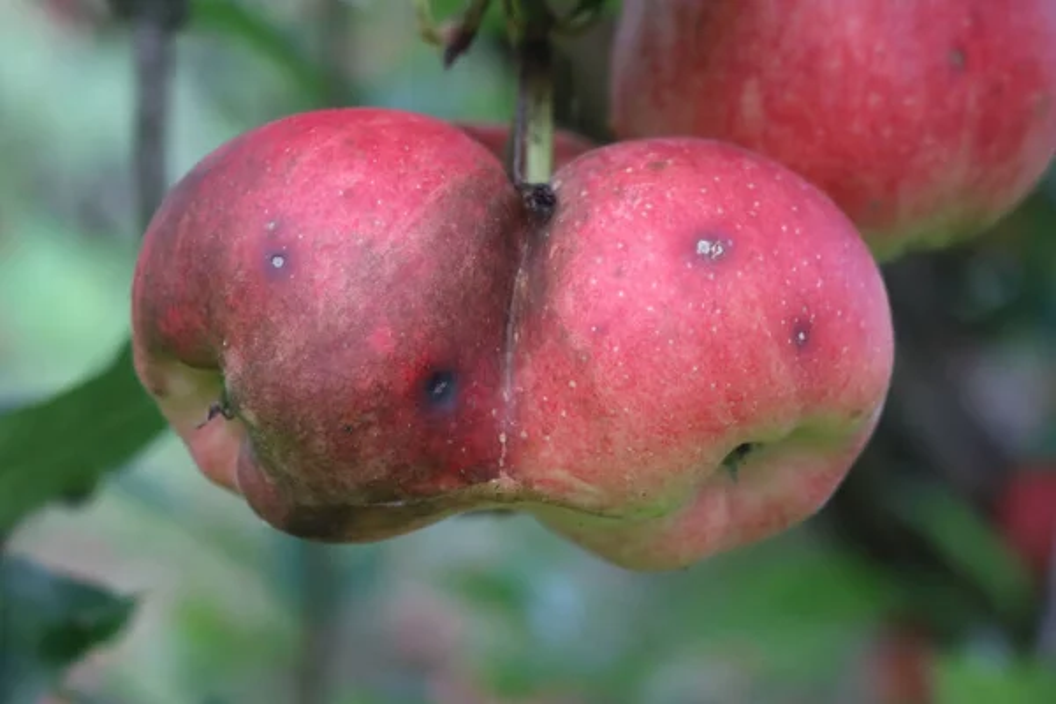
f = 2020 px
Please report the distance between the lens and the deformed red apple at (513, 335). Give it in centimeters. 28.3 centimeters
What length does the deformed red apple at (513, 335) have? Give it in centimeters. 10.4 centimeters
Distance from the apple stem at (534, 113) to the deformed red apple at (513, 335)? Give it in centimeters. 3.9 centimeters
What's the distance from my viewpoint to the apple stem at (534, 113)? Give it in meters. 0.302 meters
